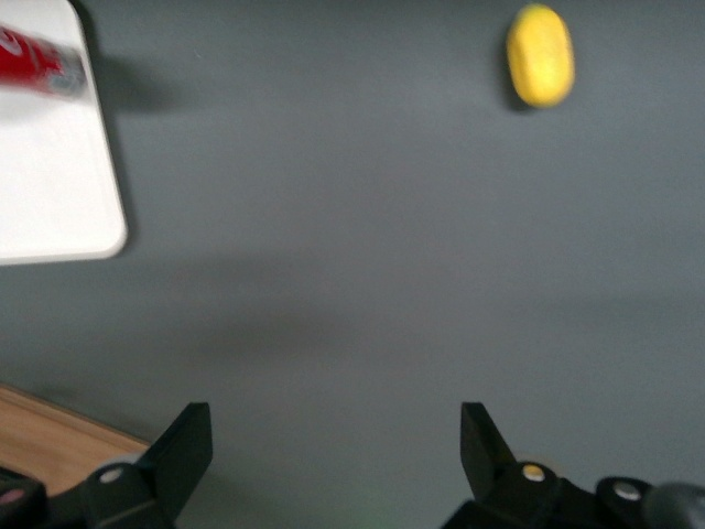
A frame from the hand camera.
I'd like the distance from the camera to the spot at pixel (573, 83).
Roughly 426 mm.
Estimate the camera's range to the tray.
About 446 mm from the camera.
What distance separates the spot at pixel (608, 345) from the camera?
504 mm, roughly.
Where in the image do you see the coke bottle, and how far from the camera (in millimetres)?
(39, 66), 362 mm
